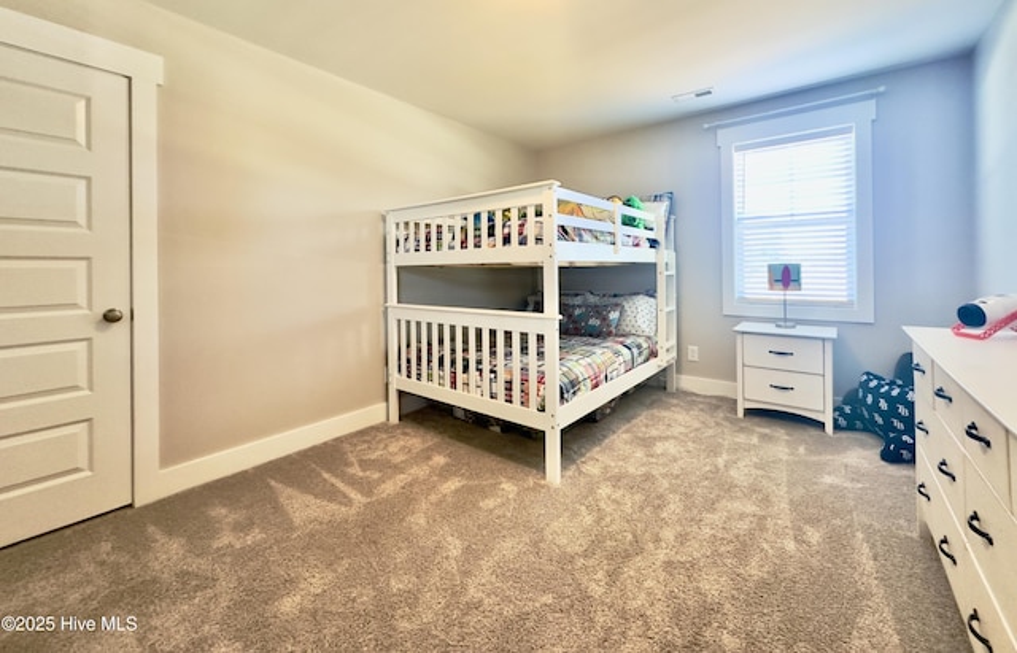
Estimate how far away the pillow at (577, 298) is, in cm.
357.0
